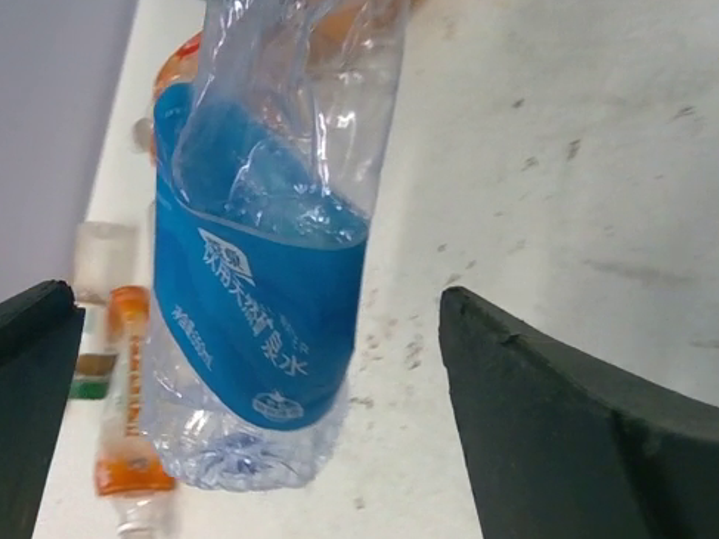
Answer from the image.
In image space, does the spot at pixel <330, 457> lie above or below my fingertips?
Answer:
below
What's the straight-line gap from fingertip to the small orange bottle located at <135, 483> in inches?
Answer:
16.6 inches
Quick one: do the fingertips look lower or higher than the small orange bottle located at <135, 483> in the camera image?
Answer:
higher
